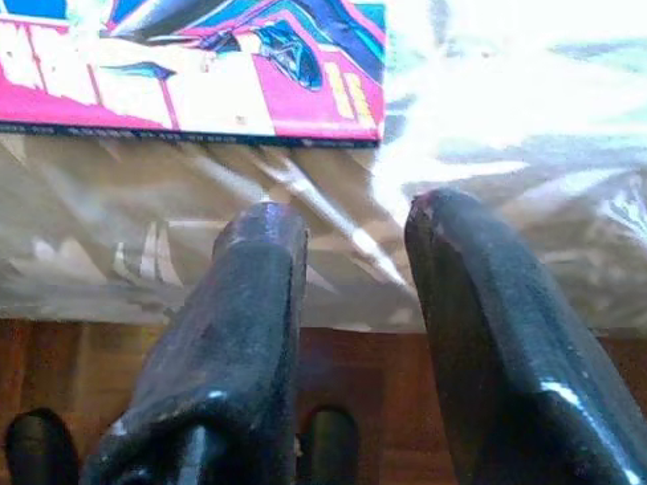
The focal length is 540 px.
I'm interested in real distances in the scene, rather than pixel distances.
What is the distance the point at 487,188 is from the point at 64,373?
79.9 cm

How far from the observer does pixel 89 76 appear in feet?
0.822

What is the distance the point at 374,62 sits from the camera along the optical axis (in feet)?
0.825

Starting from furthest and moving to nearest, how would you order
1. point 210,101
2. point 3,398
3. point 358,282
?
point 3,398, point 358,282, point 210,101

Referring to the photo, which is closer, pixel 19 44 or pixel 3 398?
pixel 19 44

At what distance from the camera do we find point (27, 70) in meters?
0.251

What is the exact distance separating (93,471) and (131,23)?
0.239 meters

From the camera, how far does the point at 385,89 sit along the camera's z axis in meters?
0.263

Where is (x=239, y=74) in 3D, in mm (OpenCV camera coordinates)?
(-39, -78, 250)

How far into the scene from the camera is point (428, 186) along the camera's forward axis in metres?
0.264

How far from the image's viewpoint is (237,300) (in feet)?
0.209

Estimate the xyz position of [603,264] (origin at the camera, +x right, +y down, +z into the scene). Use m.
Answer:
(0.154, 0.012, 0.281)

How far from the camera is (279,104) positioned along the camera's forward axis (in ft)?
0.815

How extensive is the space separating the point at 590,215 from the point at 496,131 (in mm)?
67

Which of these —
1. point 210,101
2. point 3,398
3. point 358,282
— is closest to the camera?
point 210,101

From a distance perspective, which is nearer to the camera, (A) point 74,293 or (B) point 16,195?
(B) point 16,195

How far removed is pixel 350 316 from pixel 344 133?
111 mm

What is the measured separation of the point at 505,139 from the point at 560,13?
0.238 ft

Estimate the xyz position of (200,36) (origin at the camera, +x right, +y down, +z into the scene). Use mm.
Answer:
(-57, -96, 252)

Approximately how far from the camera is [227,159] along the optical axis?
25.6 cm

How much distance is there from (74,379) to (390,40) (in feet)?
2.583

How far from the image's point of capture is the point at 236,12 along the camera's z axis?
0.830 feet

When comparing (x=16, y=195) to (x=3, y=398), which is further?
(x=3, y=398)
